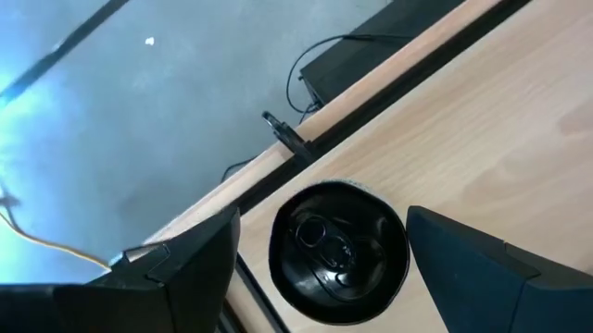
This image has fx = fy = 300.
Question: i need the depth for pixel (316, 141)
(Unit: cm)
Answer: The depth is 29.8 centimeters.

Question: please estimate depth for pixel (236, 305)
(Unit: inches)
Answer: Estimated at 10.8 inches.

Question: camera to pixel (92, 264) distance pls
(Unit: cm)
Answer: I'd say 127.7 centimeters.

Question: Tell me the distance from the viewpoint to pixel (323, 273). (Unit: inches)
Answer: That's 4.2 inches.

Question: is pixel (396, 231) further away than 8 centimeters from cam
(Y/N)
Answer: Y

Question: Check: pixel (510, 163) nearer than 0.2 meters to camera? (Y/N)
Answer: N

